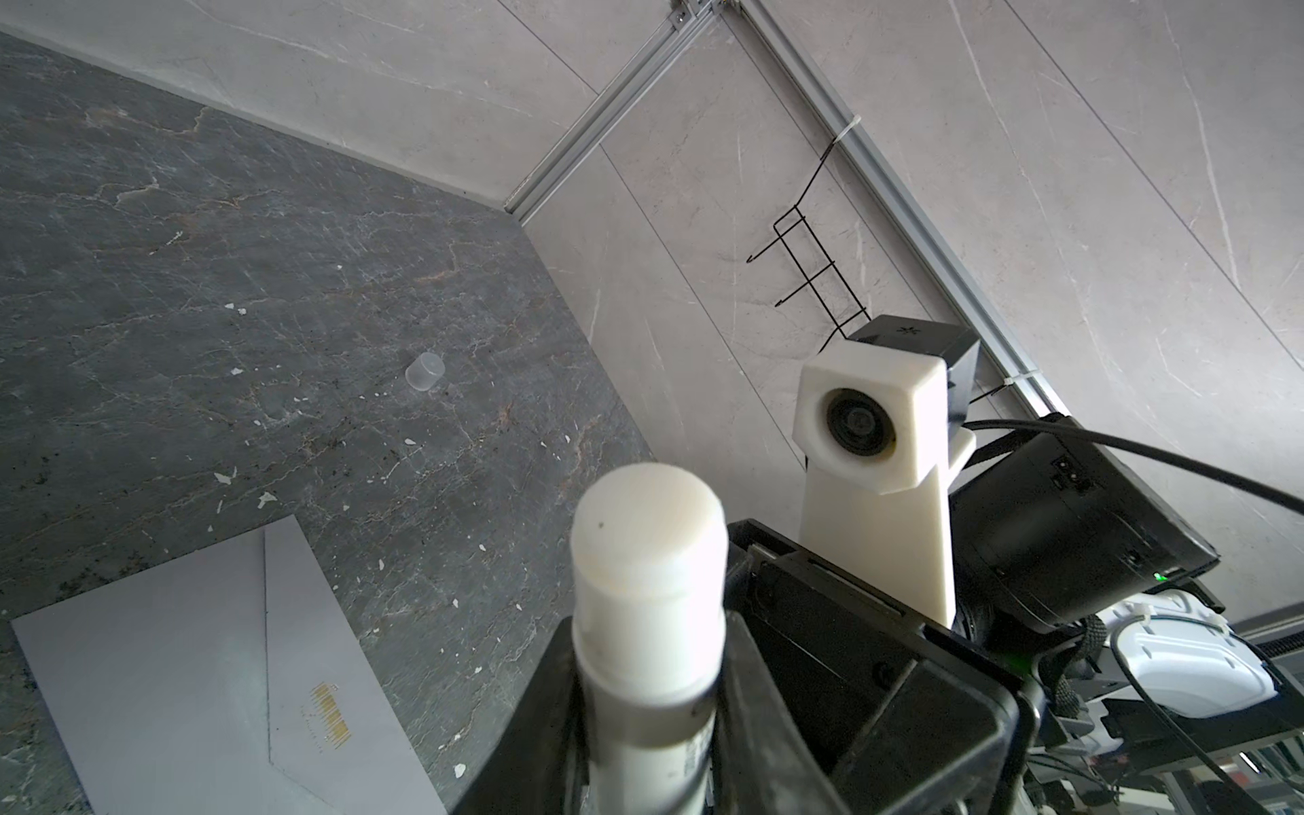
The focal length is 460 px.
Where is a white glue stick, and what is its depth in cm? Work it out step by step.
Pixel: (649, 536)
Edges: (572, 639), (724, 639)
Size in the image = 724 - 572 = 152 px
Actual size ~ 2.2 cm
Distance = focal length * actual size / size in the image = 460 * 2.2 / 152 = 6.7 cm
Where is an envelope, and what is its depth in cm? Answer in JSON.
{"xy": [219, 705], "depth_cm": 22.6}
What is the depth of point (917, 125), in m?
0.599
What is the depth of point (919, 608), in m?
0.139
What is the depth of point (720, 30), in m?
0.682
